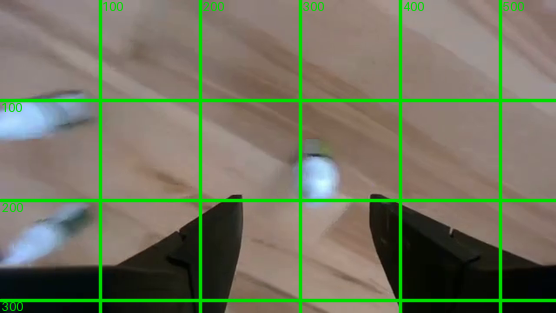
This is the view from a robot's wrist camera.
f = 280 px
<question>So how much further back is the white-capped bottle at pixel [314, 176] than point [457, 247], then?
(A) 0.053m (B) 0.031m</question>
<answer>(A)</answer>
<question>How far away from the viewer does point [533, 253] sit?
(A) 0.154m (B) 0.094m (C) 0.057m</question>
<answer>(A)</answer>
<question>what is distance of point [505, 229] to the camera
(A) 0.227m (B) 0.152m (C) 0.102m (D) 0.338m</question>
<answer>(B)</answer>
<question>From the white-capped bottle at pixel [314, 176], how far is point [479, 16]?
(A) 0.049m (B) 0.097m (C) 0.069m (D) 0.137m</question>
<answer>(B)</answer>
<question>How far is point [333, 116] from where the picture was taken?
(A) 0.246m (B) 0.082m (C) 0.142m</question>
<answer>(C)</answer>
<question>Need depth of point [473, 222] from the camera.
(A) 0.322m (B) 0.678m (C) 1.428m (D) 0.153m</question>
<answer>(D)</answer>
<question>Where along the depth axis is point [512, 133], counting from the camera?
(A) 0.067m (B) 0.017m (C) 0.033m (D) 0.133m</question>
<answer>(D)</answer>
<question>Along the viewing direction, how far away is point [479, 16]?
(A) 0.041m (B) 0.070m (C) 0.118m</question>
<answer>(C)</answer>
